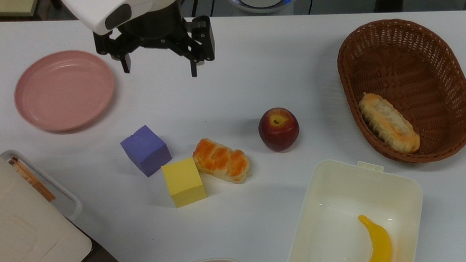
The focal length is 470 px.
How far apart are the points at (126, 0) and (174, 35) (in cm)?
11.8
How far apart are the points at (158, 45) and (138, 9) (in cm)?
11.7
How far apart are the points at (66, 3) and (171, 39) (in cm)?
14.5
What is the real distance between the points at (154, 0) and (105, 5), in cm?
5.2
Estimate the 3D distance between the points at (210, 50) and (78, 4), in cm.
18.8
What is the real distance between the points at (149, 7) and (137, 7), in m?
0.016
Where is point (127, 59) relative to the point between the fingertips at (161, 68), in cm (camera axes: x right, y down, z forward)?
-4.1, -0.6, -2.4
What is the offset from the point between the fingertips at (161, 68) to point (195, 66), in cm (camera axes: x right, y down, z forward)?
5.3, 0.2, -1.8
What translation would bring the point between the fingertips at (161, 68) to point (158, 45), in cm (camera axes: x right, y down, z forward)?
1.6, -1.4, -6.7
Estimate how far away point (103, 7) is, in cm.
47.0
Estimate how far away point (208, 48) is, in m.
0.622
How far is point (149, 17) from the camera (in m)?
0.530
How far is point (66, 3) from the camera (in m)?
0.477
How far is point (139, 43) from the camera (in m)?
0.596
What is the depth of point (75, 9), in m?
0.473
